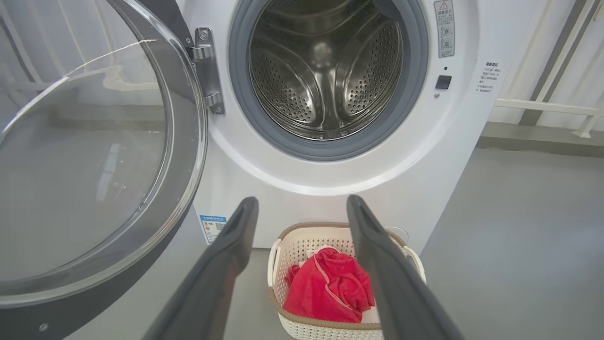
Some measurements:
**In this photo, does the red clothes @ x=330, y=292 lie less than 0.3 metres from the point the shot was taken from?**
no

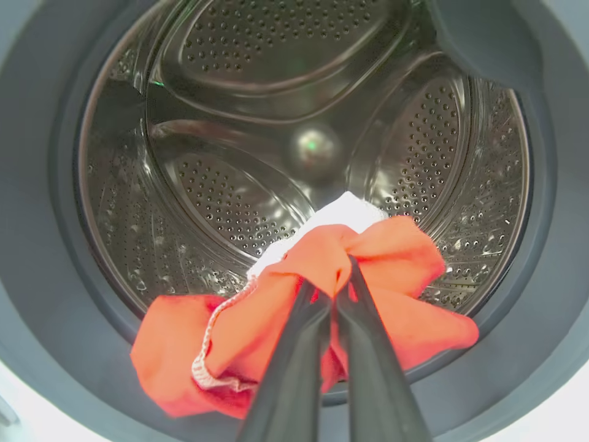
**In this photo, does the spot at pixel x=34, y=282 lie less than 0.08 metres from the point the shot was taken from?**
no

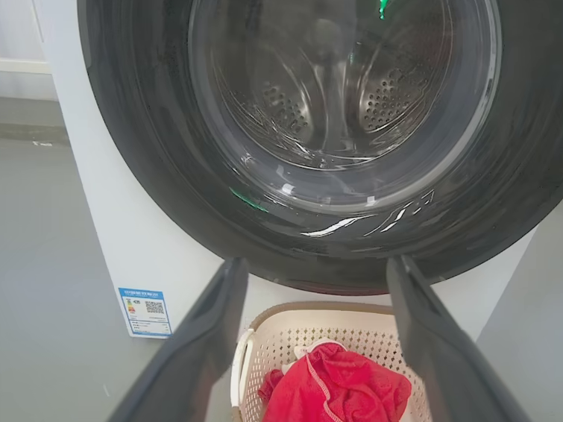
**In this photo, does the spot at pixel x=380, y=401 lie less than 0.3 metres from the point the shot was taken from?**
no

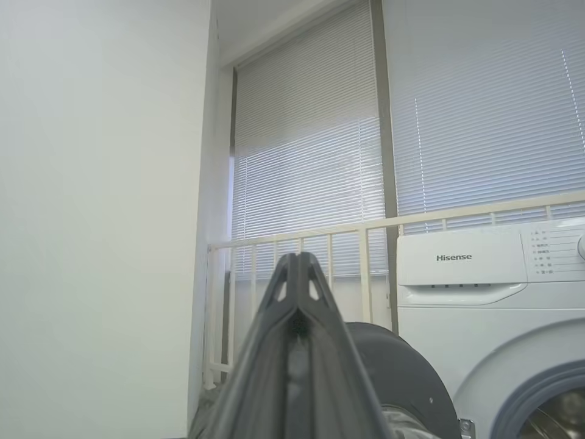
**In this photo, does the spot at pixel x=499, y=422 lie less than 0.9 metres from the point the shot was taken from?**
yes

